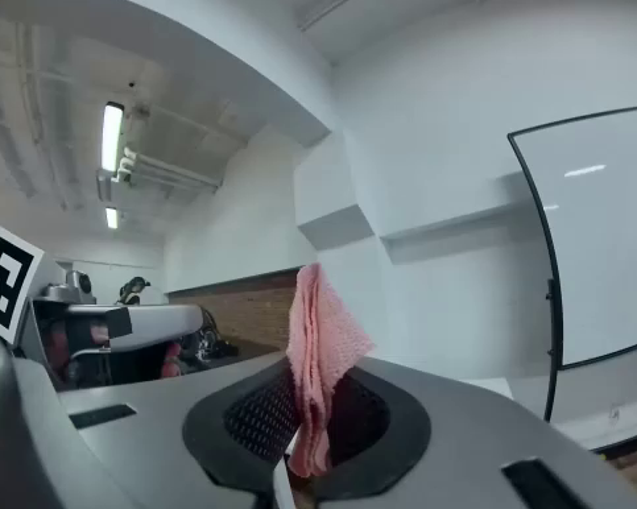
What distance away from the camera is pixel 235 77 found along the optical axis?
0.68 meters

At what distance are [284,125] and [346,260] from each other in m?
0.84

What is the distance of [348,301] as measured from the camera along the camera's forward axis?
1058 millimetres

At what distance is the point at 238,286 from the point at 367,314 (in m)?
1.64

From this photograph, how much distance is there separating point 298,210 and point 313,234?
16.7 cm

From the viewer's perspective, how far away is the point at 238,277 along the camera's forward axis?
1908 mm

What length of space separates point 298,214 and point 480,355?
123.2 centimetres

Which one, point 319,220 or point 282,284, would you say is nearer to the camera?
point 319,220

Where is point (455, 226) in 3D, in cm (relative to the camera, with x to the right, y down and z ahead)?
(71.1, -14.5, 90.5)

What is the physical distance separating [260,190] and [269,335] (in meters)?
1.37

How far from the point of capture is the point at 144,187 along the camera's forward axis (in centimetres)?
275.9

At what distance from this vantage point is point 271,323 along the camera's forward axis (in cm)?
173.8

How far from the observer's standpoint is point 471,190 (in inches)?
29.26

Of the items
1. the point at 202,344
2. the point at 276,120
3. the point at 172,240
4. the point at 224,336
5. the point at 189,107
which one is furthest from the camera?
the point at 172,240

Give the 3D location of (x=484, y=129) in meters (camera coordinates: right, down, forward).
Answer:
(0.806, -0.605, 0.698)

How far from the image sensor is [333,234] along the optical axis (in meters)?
1.09

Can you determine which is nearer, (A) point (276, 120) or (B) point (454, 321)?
(B) point (454, 321)

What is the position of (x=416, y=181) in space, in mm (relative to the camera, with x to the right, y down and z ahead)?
(493, -370, 910)

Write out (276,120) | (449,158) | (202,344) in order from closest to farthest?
(449,158) < (276,120) < (202,344)

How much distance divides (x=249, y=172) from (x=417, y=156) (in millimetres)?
1726

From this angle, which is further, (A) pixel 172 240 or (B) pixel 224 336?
(A) pixel 172 240

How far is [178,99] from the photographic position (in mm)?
1474

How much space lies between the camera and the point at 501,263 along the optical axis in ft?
2.45
